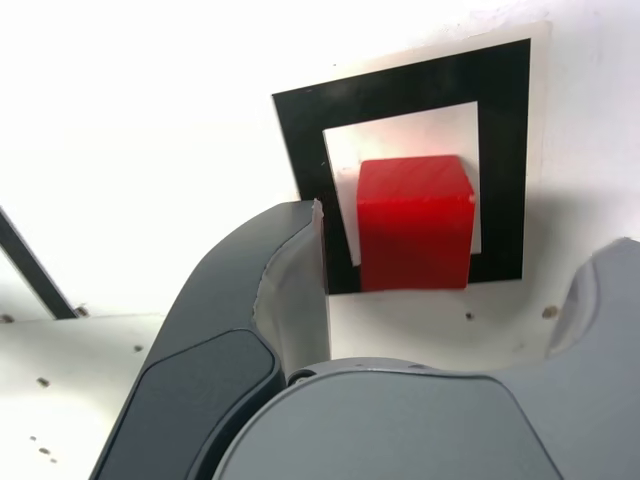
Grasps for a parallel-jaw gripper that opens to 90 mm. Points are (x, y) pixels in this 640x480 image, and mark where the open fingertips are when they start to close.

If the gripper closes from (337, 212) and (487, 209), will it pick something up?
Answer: Yes

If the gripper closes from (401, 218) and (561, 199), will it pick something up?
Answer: No

